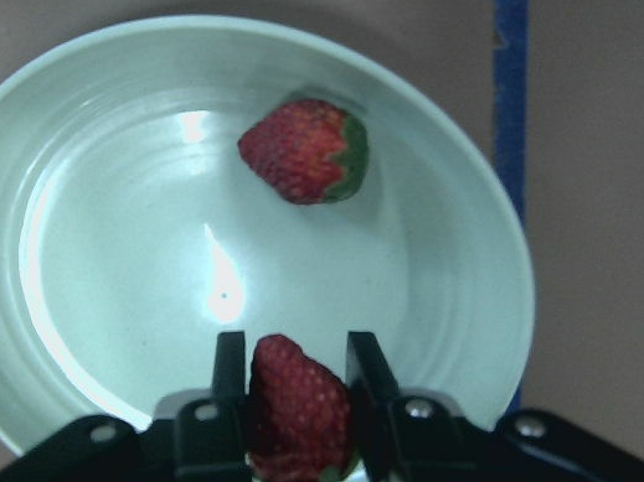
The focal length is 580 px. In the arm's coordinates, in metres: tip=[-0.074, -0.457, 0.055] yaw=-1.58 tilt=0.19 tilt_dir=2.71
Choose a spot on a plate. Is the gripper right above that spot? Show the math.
Plate: pixel (104, 234)
Spot straight below the gripper: (298, 363)
Offset right in the picture ~ -0.069 m
Offset up in the picture ~ 0.017 m
Picture right, in the arm's axes = (cos(yaw), sin(yaw)) = (cos(-1.58), sin(-1.58)) = (-0.009, -1.000)
Picture up, in the arm's axes = (-sin(yaw), cos(yaw)) = (1.000, -0.009)
Move = offset right * picture right + offset up * picture up = -0.069 * (-0.009, -1.000) + 0.017 * (1.000, -0.009) = (0.018, 0.069) m
Target = tip + move = (-0.074, -0.457) + (0.018, 0.069) = (-0.056, -0.388) m
Length of the move = sqrt(0.018**2 + 0.069**2) = 0.071 m
Lined up (within 0.02 m)? 0.071 >= 0.02, so no
